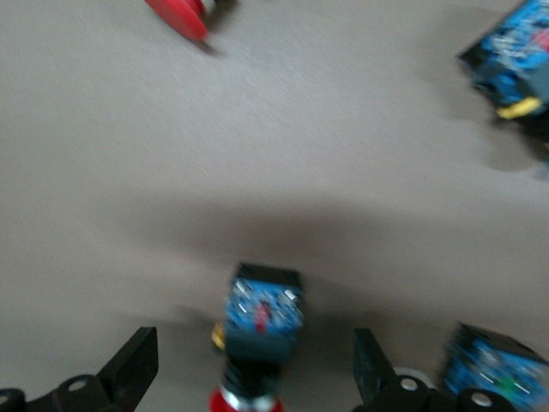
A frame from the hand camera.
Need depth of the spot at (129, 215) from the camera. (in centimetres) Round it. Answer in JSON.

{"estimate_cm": 18}

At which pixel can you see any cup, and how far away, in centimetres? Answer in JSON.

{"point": null, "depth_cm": null}

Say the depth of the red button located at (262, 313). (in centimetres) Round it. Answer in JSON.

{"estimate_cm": 17}

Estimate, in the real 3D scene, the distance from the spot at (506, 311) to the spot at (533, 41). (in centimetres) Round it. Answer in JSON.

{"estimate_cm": 14}

